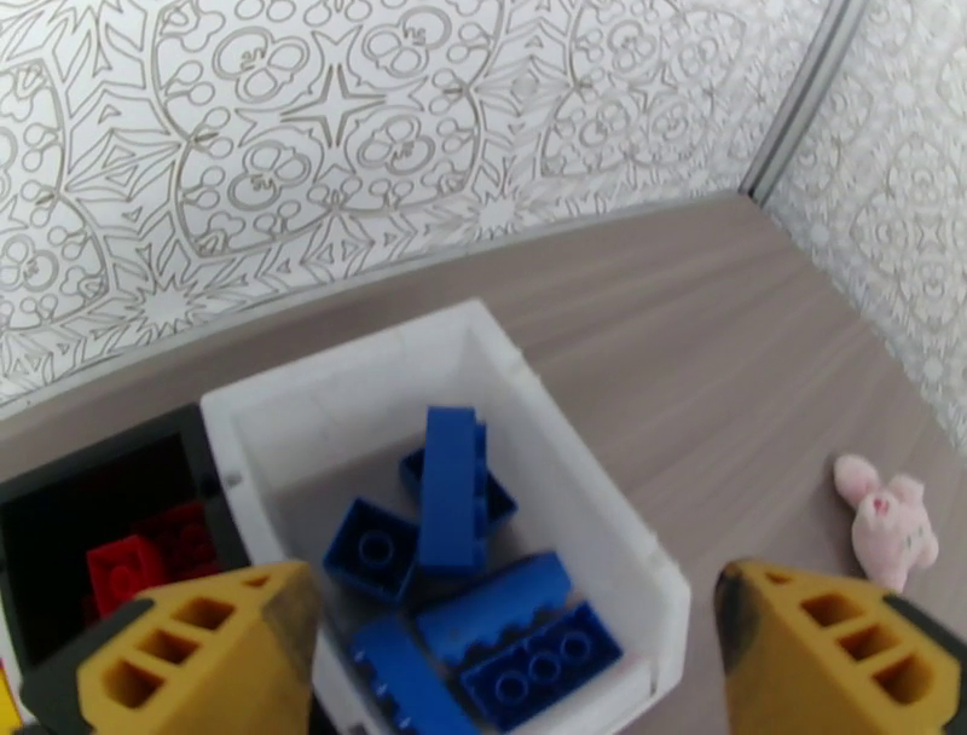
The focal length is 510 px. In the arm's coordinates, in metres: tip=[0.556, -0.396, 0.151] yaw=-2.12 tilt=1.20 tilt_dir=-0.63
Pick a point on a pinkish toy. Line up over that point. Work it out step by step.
Pinkish toy: at (889, 526)
Going straight down, the gripper lands at: (457, 648)
Error right in the picture ~ 0.257 m
Error up in the picture ~ 0.041 m
Picture right, in the arm's axes = (cos(yaw), sin(yaw)) = (cos(-2.12), sin(-2.12)) = (-0.522, -0.853)
Picture up, in the arm's axes = (-sin(yaw), cos(yaw)) = (0.853, -0.522)
Move = error right * picture right + error up * picture up = 0.257 * (-0.522, -0.853) + 0.041 * (0.853, -0.522) = (-0.099, -0.241) m
Goal = tip + move = (0.556, -0.396) + (-0.099, -0.241) = (0.457, -0.637) m
Distance to move = sqrt((-0.099)**2 + (-0.241)**2) = 0.261 m
Lined up before the move (within 0.02 m)? 0.261 >= 0.02, so no
